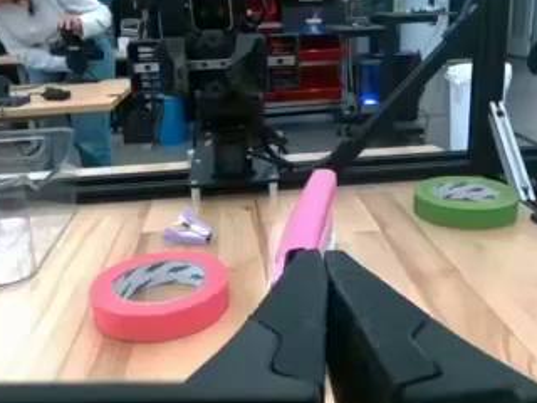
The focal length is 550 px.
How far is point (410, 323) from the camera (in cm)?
7.4
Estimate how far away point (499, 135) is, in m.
0.747
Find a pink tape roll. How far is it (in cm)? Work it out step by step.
Location: (131, 321)
Edges: (91, 303), (226, 290)
Size in pixels = √((226 − 91)² + (303 − 290)²) = 136 px
Real size ≈ 11.2 cm
Distance = focal length × real size ÷ size in pixels = 550 × 11.2 ÷ 136 = 45.3 cm
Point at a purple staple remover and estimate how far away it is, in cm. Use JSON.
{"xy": [192, 232], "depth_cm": 61.3}
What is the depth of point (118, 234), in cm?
64.6
